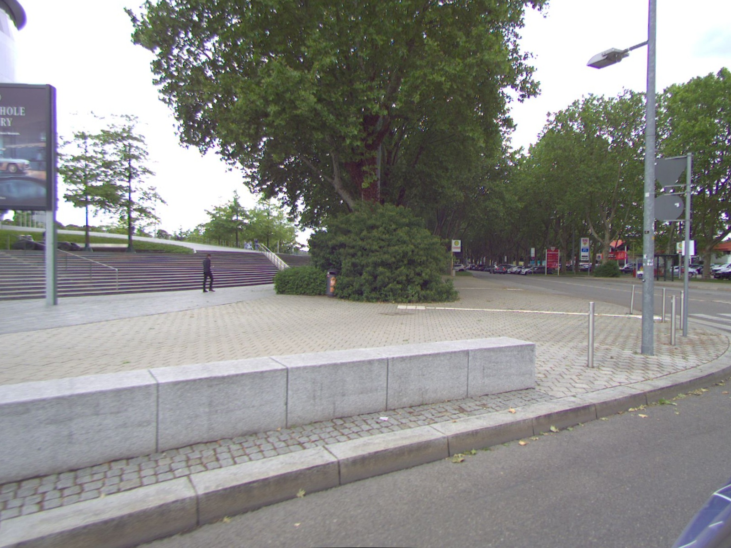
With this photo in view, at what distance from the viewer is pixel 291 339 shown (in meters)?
7.93

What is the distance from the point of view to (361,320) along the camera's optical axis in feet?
35.8

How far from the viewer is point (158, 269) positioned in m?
27.5

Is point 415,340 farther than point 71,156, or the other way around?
point 71,156

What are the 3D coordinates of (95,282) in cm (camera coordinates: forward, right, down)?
(2152, -1284, 38)

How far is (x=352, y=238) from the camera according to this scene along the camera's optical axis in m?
17.1

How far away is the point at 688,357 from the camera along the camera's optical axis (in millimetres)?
7124

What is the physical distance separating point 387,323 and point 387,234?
6929mm

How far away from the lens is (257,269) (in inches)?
1410

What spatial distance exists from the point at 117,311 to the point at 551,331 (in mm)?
10335

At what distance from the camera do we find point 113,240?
4339cm

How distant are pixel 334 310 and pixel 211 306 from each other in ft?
11.4

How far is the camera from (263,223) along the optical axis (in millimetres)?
77773

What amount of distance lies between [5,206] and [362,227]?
37.0 feet

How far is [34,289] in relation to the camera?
61.0ft

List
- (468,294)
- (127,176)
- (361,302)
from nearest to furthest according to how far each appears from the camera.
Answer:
(361,302) → (468,294) → (127,176)

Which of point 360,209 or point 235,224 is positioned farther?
point 235,224

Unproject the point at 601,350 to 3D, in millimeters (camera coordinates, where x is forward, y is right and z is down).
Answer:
(7473, 3882, 1212)

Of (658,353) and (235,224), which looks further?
(235,224)

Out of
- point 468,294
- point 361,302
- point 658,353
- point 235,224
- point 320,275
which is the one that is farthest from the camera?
point 235,224

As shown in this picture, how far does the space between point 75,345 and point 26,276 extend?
677 inches

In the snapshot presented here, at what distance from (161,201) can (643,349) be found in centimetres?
3696

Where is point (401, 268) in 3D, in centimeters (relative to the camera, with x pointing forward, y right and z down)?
(1605, 128, -20)
